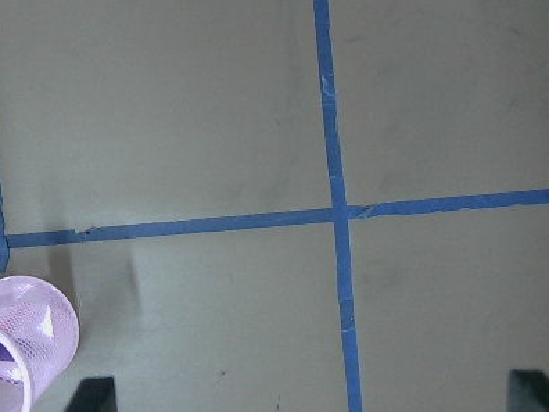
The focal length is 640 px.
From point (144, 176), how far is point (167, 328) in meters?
0.112

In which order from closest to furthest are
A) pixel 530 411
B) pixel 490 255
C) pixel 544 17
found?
pixel 530 411 → pixel 544 17 → pixel 490 255

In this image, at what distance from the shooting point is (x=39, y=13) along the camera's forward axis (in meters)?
0.435

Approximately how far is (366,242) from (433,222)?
4.8 centimetres

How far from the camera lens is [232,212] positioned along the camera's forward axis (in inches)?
18.06

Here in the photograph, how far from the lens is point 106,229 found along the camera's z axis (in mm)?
463

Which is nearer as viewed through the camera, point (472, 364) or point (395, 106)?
point (395, 106)

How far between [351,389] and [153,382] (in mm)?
145

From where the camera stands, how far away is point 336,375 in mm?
479

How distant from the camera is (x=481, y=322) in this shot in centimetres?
46.9

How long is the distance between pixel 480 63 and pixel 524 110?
4.5 cm

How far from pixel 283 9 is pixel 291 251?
0.557ft

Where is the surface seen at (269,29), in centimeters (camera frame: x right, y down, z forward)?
(-0.3, -12.1, 43.4)

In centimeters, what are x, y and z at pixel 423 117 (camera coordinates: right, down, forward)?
(10.3, -6.1, 44.3)

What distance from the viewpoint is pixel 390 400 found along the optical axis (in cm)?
48.2

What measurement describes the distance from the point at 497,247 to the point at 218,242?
0.196m

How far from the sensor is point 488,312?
46.8 cm

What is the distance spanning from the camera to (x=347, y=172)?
17.78 inches

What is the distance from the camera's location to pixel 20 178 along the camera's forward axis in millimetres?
458

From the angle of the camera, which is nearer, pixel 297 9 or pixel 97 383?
pixel 97 383

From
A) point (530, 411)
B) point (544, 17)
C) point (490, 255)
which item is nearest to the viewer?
point (530, 411)

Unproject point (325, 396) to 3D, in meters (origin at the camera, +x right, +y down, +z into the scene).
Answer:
(0.037, 0.138, 0.482)

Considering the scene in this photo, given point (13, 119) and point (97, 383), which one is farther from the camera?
point (13, 119)
